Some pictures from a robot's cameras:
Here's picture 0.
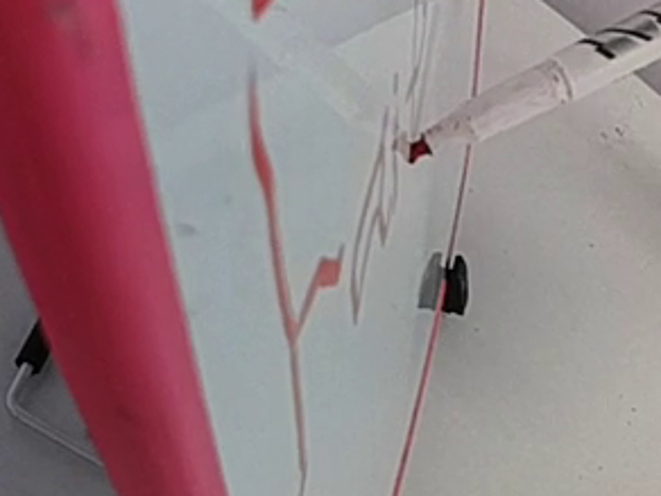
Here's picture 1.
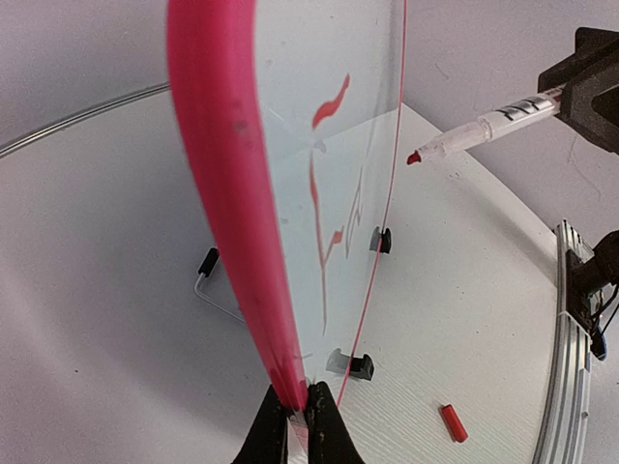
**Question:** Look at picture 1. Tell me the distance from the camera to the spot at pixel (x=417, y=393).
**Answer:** About 28.0 centimeters.

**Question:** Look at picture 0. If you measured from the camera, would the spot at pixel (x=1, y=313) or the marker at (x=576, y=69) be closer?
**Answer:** The marker at (x=576, y=69).

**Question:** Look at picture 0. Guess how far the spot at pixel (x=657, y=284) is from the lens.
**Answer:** About 48.3 centimeters.

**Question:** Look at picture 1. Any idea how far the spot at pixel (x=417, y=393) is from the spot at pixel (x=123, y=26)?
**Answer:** About 56.8 centimeters.

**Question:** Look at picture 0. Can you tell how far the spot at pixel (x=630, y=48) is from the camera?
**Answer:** About 13.6 centimeters.

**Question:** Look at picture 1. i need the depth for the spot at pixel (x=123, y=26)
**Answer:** About 34.9 centimeters.

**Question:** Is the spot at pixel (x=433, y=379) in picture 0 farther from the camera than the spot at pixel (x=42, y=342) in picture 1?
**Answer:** Yes.

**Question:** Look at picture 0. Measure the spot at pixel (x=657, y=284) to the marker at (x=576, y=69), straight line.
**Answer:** About 38.6 centimeters.

